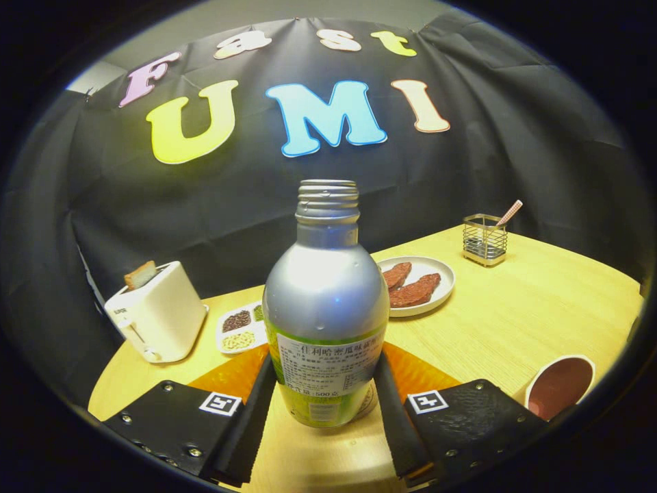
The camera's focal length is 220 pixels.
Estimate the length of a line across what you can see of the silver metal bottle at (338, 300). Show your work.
Real size ≈ 5.6 cm
Edges: (264, 311), (388, 294)
Size in pixels = √((388 − 264)² + (311 − 294)²) = 125 px
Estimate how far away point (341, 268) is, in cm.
9.0
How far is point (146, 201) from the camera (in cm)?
47.3
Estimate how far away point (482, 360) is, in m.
0.199
